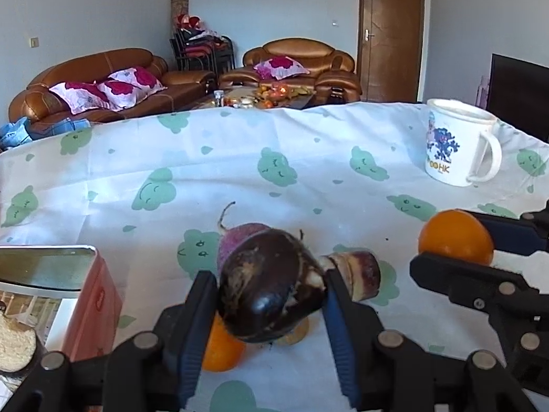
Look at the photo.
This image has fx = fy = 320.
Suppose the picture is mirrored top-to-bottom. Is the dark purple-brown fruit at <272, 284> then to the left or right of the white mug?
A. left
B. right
A.
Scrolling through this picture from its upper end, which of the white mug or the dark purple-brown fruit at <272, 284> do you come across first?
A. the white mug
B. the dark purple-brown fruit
A.
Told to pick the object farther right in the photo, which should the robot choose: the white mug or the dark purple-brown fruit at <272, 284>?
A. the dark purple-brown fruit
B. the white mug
B.
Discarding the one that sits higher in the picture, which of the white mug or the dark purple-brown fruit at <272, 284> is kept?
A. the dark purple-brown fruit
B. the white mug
A.
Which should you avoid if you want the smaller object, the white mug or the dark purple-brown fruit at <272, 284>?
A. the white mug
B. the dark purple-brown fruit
A.
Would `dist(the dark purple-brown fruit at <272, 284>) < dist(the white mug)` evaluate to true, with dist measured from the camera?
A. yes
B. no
A.
